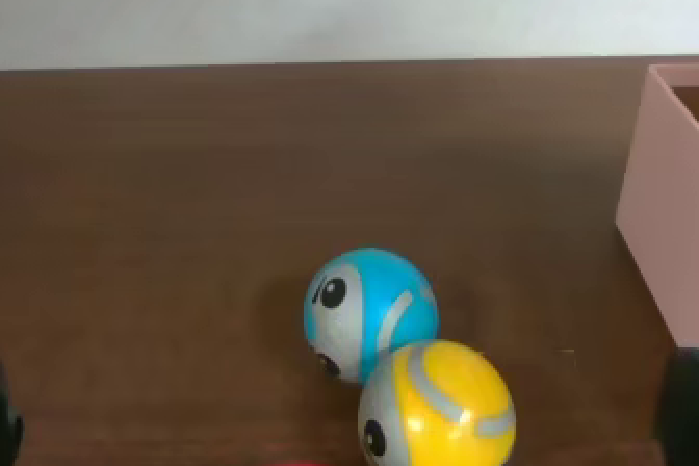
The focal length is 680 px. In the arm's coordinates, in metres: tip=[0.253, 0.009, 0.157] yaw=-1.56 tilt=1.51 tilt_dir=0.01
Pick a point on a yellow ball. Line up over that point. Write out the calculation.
Yellow ball: at (435, 400)
Where the gripper would land: below the image
Offset right in the image ≈ 0.029 m
Offset up in the image ≈ 0.093 m
Image right, in the arm's axes = (cos(yaw), sin(yaw)) = (cos(-1.56), sin(-1.56)) = (0.011, -1.000)
Image up, in the arm's axes = (-sin(yaw), cos(yaw)) = (1.000, 0.011)
Move = offset right × image right + offset up × image up = 0.029 × (0.011, -1.000) + 0.093 × (1.000, 0.011) = (0.093, -0.028) m
Target = tip + move = (0.253, 0.009) + (0.093, -0.028) = (0.346, -0.019) m
Length of the move = √(0.093² + (-0.028)²) = 0.097 m
Lined up to begin with (within 0.02 m)? 0.097 ≥ 0.02, so no
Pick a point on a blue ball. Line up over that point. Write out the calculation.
Blue ball: at (371, 306)
Where the gripper would land: below the image
Offset right in the image ≈ 0.008 m
Offset up in the image ≈ 0.142 m
Image right, in the arm's axes = (cos(yaw), sin(yaw)) = (cos(-1.56), sin(-1.56)) = (0.011, -1.000)
Image up, in the arm's axes = (-sin(yaw), cos(yaw)) = (1.000, 0.011)
Move = offset right × image right + offset up × image up = 0.008 × (0.011, -1.000) + 0.142 × (1.000, 0.011) = (0.142, -0.006) m
Target = tip + move = (0.253, 0.009) + (0.142, -0.006) = (0.395, 0.003) m
Length of the move = √(0.142² + (-0.006)²) = 0.142 m
Lined up to begin with (within 0.02 m)? 0.142 ≥ 0.02, so no
